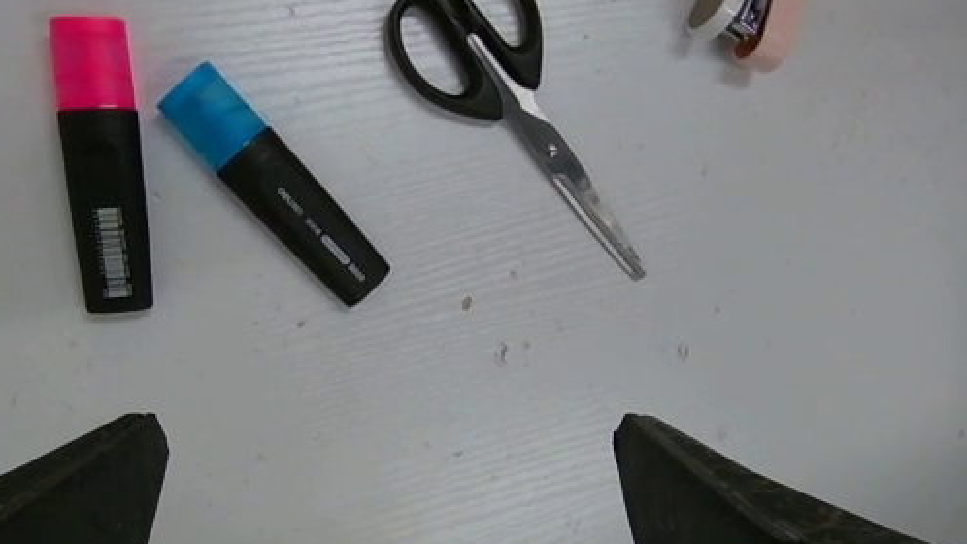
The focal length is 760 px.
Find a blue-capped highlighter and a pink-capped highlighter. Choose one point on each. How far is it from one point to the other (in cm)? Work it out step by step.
Blue-capped highlighter: pixel (230, 136), depth ≈ 27.8 cm
Pink-capped highlighter: pixel (96, 102), depth ≈ 26.5 cm
Gap across the image ≈ 4.5 cm
Depth gap = 27.8 − 26.5 = 1.3 cm
Total distance = √(gap across the image² + depth gap²) = √(4.5² + 1.3²) = 4.7 cm
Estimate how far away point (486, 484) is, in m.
0.333
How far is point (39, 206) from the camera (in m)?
0.278
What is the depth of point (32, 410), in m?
0.283
